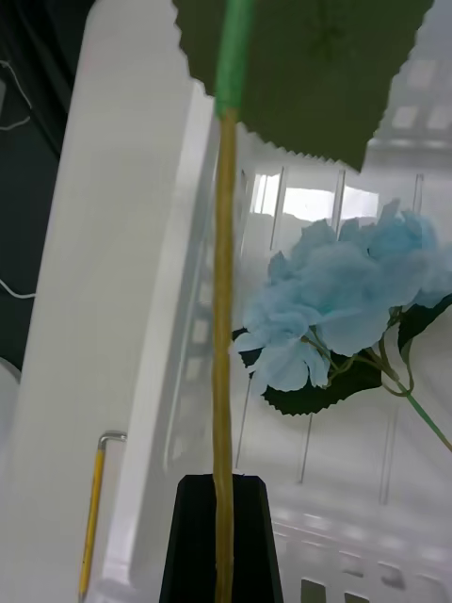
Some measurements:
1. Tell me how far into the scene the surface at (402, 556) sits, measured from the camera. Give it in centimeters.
approximately 25.4 cm
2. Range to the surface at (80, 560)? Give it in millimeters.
approximately 314 mm
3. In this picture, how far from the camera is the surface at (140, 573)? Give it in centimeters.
approximately 19.8 cm
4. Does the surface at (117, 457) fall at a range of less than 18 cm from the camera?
no
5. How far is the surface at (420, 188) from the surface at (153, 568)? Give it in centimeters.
approximately 31.8 cm
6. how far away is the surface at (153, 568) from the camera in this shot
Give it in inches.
approximately 8.0 in
